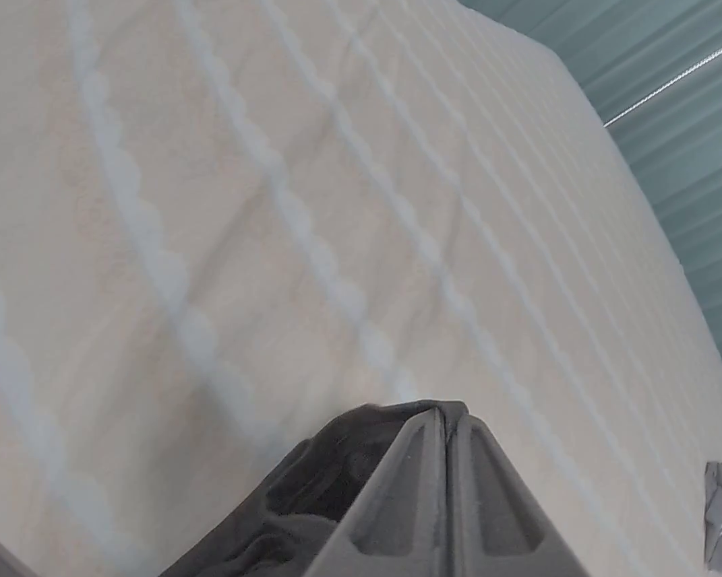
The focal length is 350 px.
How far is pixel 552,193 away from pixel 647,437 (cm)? 35.0 cm.
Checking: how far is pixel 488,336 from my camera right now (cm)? 24.6 cm.
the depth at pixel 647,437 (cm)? 33.3 cm.
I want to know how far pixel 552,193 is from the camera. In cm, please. 40.1 cm.
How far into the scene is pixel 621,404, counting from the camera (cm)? 32.2 cm.
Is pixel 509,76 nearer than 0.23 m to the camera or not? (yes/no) No.
